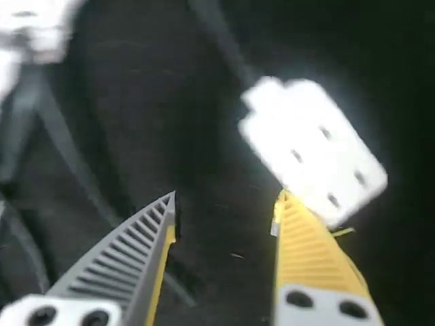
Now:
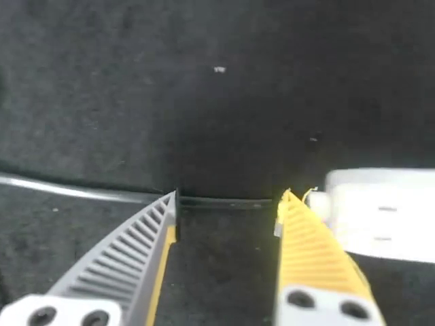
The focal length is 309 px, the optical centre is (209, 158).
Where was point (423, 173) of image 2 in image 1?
out of view
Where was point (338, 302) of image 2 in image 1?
on the gripper
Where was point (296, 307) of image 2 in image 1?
on the gripper
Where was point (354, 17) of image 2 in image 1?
out of view
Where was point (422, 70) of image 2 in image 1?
out of view
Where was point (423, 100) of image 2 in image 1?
out of view
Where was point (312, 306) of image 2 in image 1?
on the gripper
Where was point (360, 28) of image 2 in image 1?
out of view
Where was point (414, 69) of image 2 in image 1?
out of view
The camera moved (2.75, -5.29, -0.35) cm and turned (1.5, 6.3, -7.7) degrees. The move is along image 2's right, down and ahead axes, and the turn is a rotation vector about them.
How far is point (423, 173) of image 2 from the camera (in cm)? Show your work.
Match in image 1: out of view, so can't triangulate
Depth by eye ≈ 11.8 cm
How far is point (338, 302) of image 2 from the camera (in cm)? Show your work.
Match in image 1: it moves with the camera, so can't triangulate
Depth by eye ≈ 7.3 cm
